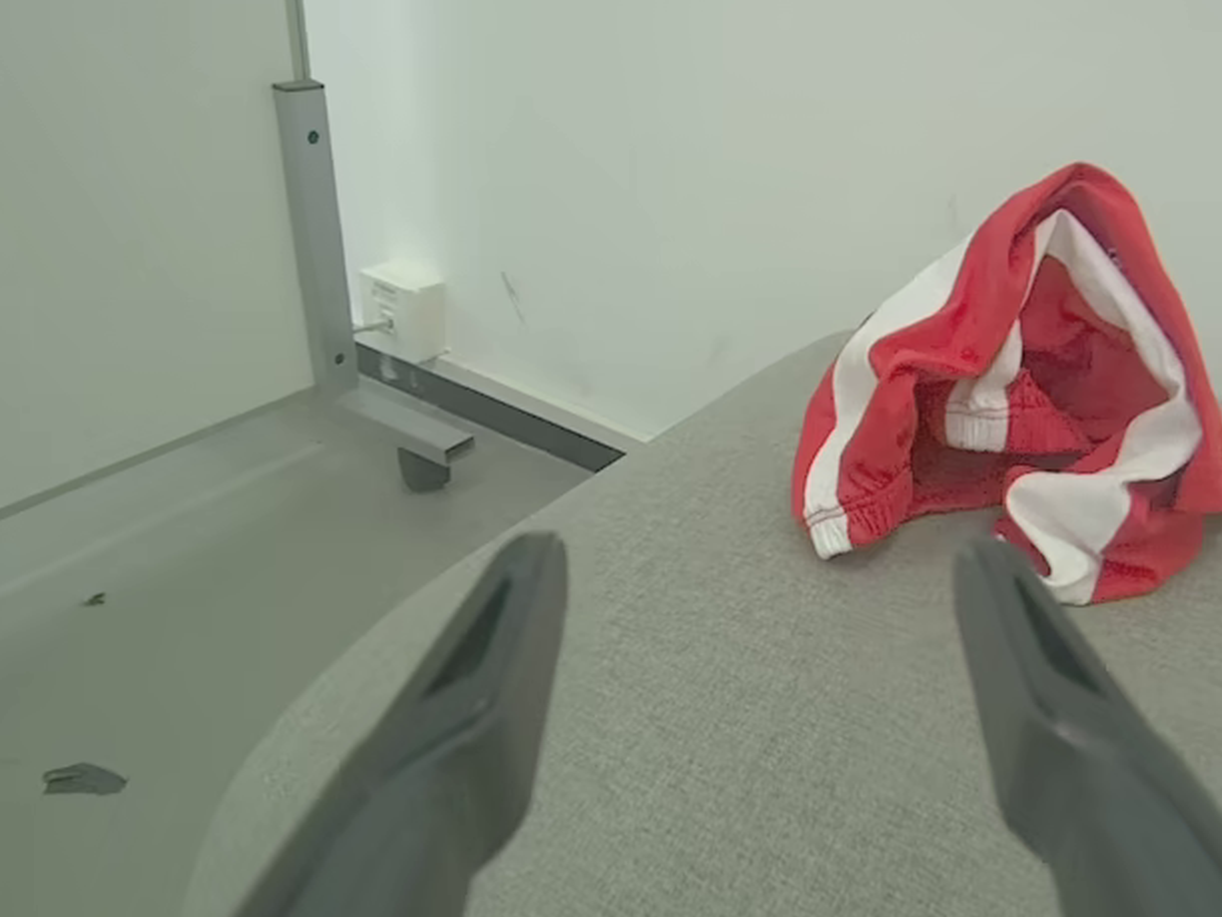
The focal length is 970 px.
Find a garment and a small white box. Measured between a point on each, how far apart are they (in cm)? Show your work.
Garment: pixel (1011, 392), depth: about 34.7 cm
Small white box: pixel (408, 292), depth: about 103.0 cm
Gap across the image: about 48.7 cm
Depth gap = 103.0 - 34.7 = 68.3 cm
Distance = sqrt(gap across the image^2 + depth gap^2) = sqrt(48.7^2 + 68.3^2) = 83.9 cm
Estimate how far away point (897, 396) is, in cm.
31.5
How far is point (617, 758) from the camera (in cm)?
28.1
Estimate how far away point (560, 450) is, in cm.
105.7
